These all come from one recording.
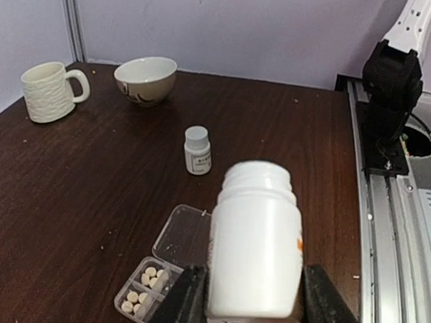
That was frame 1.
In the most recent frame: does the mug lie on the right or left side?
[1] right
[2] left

2

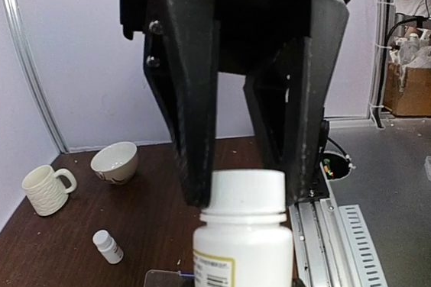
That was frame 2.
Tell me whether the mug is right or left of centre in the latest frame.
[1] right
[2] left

2

